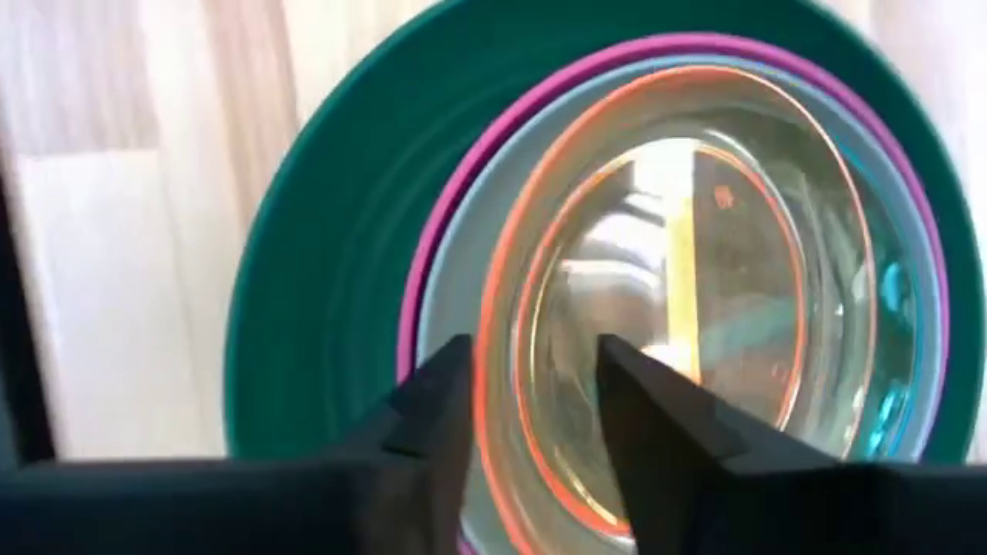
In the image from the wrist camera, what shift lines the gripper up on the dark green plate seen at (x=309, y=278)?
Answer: Go 2 inches left and 0 inches up.
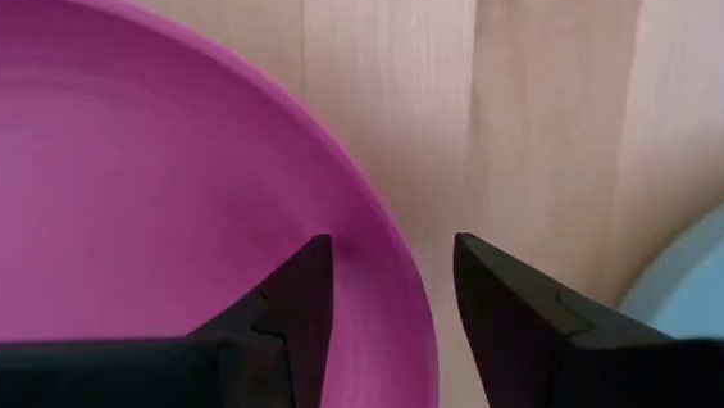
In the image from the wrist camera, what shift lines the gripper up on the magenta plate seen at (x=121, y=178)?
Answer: Go 3 inches left and 1 inch up.
